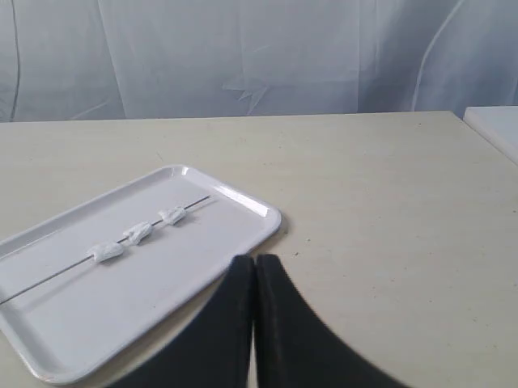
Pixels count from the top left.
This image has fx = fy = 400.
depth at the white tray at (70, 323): 326 millimetres
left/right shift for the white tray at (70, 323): 149 millimetres to the left
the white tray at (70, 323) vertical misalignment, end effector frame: 153 millimetres down
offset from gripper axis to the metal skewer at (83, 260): 164 millimetres to the left, 139 millimetres down
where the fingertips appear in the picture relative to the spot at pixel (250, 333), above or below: above
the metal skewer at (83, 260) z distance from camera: 387 millimetres
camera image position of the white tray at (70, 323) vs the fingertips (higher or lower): lower
